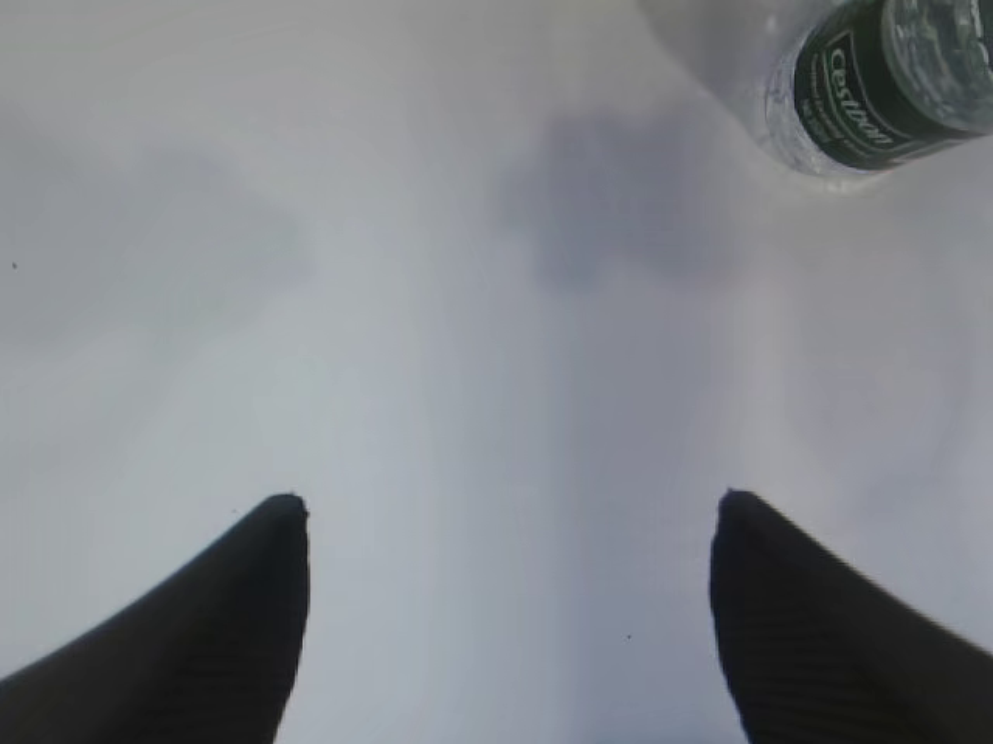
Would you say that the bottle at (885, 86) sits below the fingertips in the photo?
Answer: no
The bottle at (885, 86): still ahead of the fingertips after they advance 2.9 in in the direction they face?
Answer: yes
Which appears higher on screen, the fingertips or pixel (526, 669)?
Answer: the fingertips
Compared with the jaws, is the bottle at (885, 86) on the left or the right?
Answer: right
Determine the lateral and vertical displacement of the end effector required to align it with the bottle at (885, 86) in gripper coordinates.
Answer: 4.2 in right; 2.5 in up
